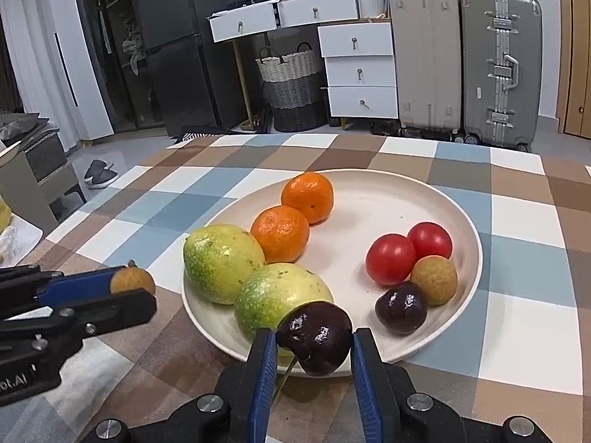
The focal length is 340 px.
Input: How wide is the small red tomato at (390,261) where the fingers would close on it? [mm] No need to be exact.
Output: Around 28 mm.
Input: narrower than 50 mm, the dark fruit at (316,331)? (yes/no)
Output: Yes.
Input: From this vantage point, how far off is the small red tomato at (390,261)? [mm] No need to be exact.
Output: Around 193 mm.
